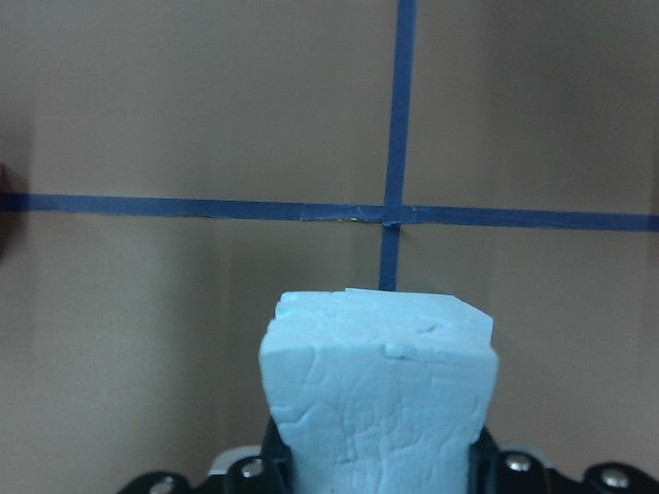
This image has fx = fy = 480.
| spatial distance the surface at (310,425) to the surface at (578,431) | 0.220 metres |
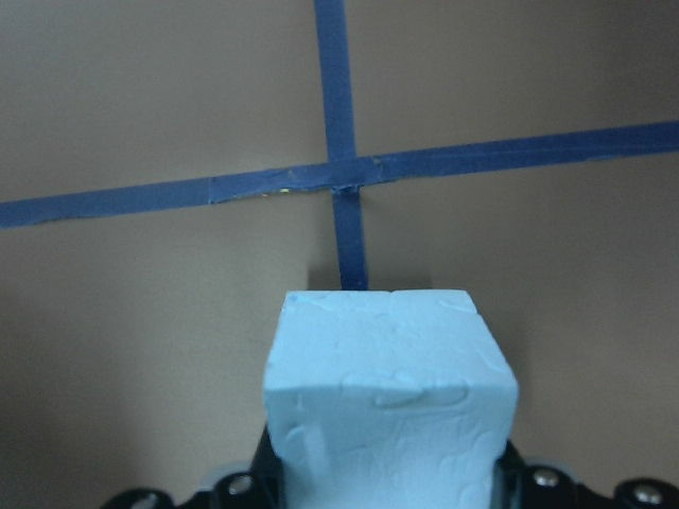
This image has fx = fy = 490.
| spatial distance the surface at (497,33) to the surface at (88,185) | 0.154 metres |
